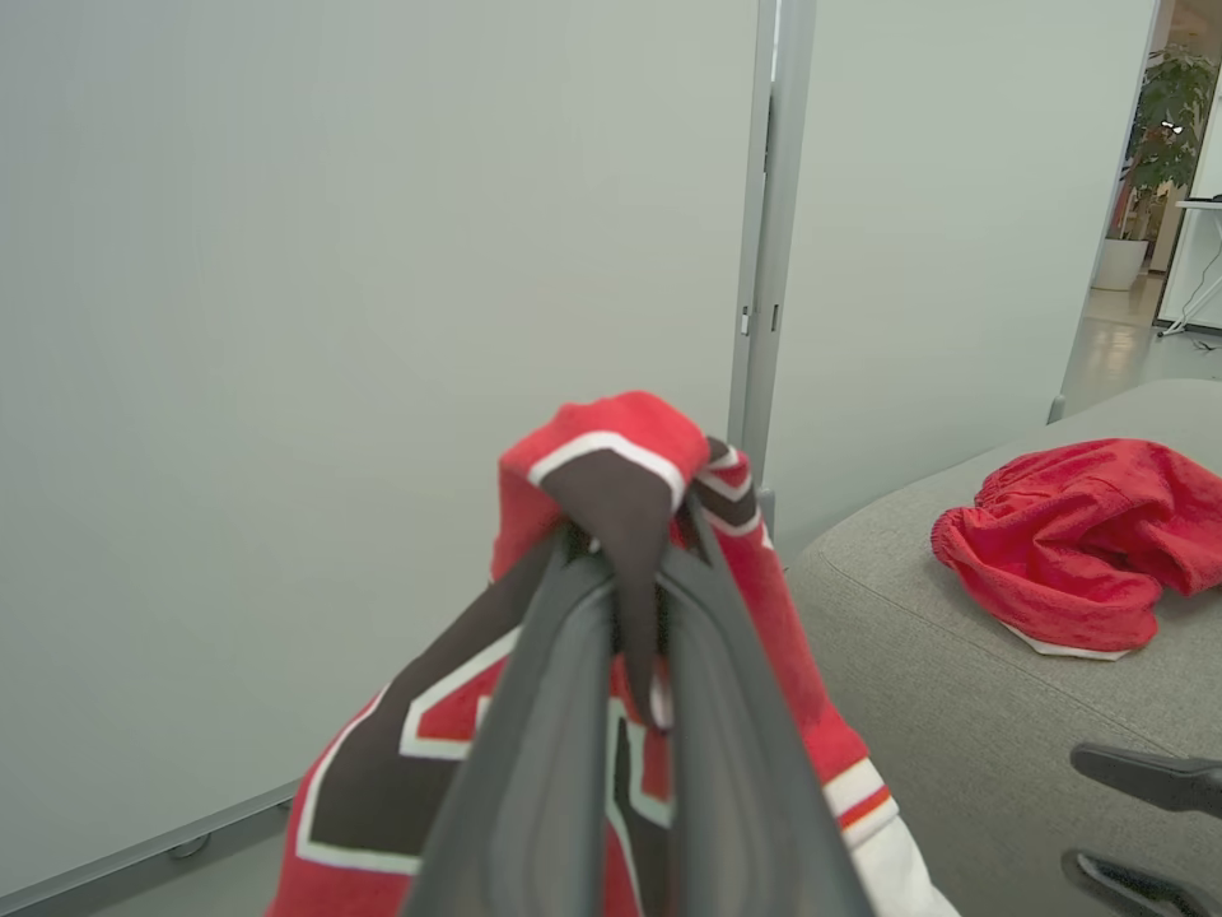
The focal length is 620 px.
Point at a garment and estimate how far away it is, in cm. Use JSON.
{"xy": [1102, 520], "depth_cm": 41.3}
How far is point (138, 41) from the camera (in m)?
0.366
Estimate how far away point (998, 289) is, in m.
1.053
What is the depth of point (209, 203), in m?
0.418
